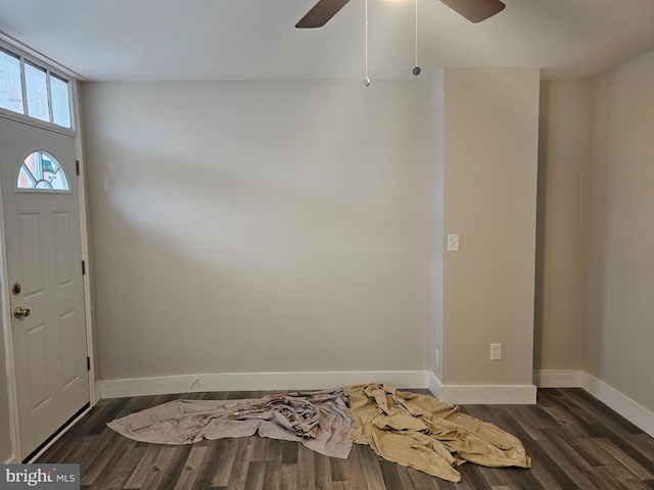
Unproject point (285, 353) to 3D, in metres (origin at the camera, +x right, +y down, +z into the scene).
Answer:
(-0.35, 0.91, 3.50)

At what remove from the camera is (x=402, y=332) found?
350cm

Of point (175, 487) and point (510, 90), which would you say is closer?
point (175, 487)

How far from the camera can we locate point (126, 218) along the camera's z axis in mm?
3354

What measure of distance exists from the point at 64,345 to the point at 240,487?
1.63 metres

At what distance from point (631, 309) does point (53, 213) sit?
4.04 meters

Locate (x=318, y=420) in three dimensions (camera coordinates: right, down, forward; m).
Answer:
(-0.06, 1.23, 2.94)

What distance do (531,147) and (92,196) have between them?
3383mm

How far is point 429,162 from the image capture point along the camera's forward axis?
339cm

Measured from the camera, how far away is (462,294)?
10.4 feet

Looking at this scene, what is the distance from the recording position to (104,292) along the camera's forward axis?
11.1 ft

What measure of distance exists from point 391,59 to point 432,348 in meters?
2.23

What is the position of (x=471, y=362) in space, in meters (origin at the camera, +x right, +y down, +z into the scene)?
(1.11, 0.90, 3.21)

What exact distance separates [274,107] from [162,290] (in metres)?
1.73

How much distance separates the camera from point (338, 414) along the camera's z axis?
3041mm

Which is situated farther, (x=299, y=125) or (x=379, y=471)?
(x=299, y=125)

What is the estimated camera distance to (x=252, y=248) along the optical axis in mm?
3430

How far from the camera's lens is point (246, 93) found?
3.33 m

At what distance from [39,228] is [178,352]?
1.41 meters

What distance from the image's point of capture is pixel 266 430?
284 centimetres

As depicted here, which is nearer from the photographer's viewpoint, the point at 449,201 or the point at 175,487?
the point at 175,487
